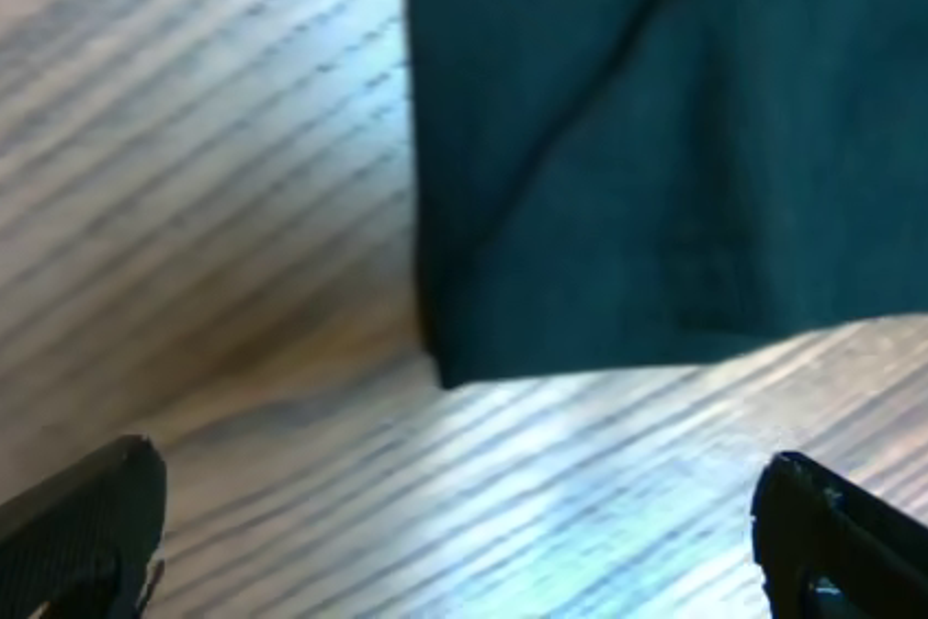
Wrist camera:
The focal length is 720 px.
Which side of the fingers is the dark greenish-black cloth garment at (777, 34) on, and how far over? Right 6.4 centimetres.
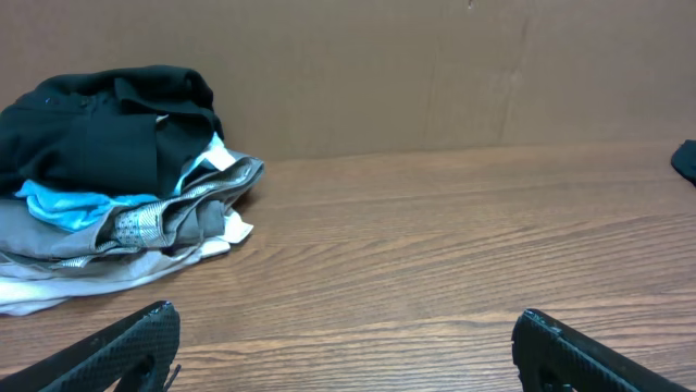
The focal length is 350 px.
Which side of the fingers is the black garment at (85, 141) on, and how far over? Left 23.0 centimetres.
